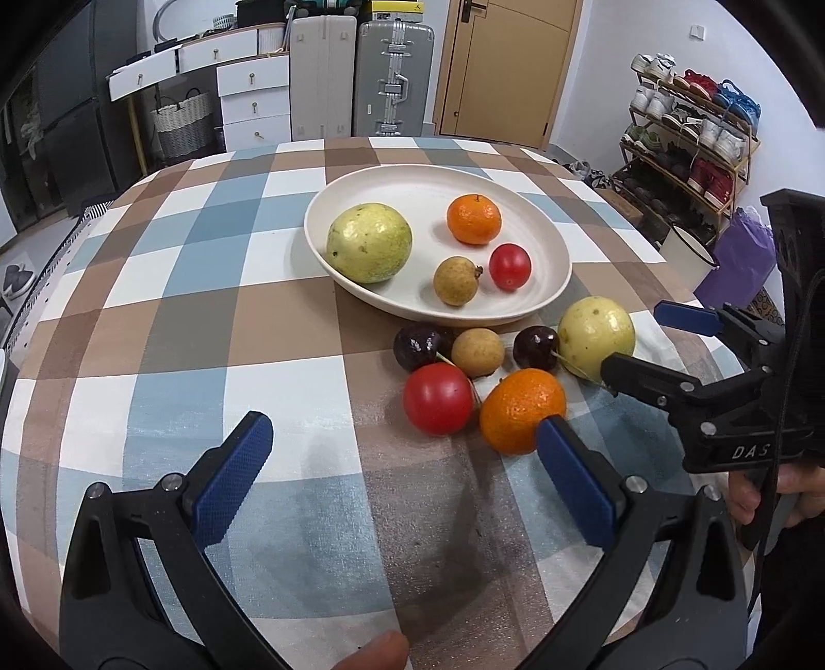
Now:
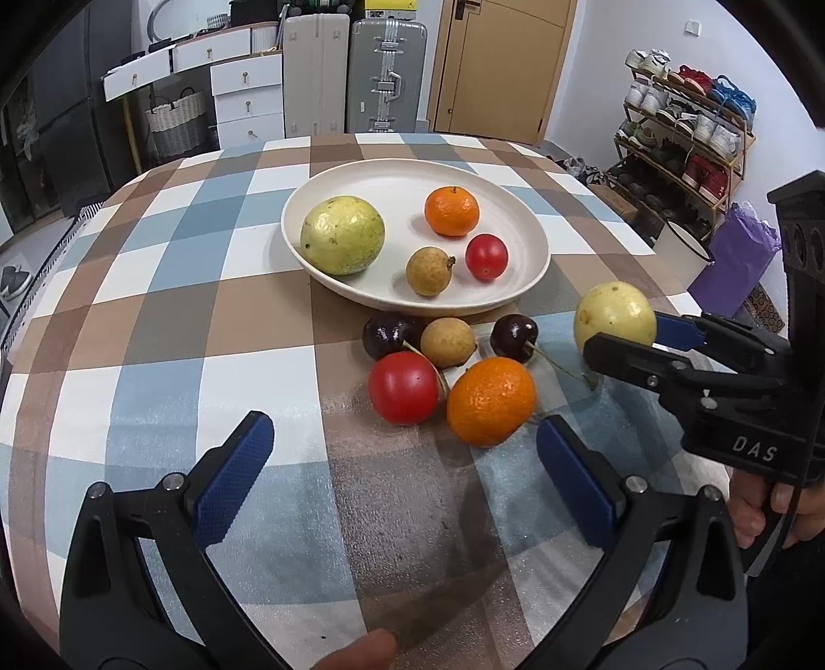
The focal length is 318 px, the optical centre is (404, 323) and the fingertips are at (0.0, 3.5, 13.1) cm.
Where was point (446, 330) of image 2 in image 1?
[478, 340]
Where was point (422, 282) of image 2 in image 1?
[450, 292]
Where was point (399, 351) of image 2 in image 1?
[434, 363]
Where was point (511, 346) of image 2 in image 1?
[538, 357]
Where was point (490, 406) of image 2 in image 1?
[525, 416]
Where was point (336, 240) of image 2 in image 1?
[366, 249]
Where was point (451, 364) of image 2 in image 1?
[481, 374]
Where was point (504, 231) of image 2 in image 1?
[524, 240]
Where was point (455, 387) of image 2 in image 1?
[489, 397]
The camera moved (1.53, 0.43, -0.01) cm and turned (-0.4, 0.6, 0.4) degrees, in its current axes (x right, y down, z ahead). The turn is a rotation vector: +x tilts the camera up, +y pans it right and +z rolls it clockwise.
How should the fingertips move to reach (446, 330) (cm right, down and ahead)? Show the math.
In image 1: (478, 340)
Lens distortion: small
With the camera's turn undone = (478, 340) rotated by (0.4, -0.6, -0.4) degrees = (475, 337)
Disparity in x = 475 - 446 = 29 px
Pixels from centre = 475 - 404 = 71 px
Depth = (focal length * move right - pixels from centre * move ahead) / disparity = (318 * 1.53 - 71 * (-0.01)) / 29 = (486.54 - (-0.71)) / 29 = 487.25 / 29 = 16.8 cm
Right of the camera = (x - centre x) * depth / focal length = (446 - 404) * 16.8 / 318 = 2.2 cm
Down from the camera = (y - centre y) * depth / focal length = (330 - 323) * 16.8 / 318 = 0.4 cm
From the fingertips = (right, down, depth) - fingertips = (2.2, 0.4, 16.8) - (0.0, 3.5, 13.1) = (2.2, -3.1, 3.7) cm
Would closing now pinch that exact spot? no
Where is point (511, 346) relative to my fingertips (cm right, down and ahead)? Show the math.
In image 1: (538, 357)
Lens distortion: too large to triangulate
Depth: about 16.8 cm
Right of the camera: about 5.9 cm
Down from the camera: about 1.3 cm
From the fingertips = (right, down, depth) - fingertips = (5.9, 1.3, 16.8) - (0.0, 3.5, 13.1) = (5.9, -2.2, 3.7) cm
Would closing now pinch that exact spot? no
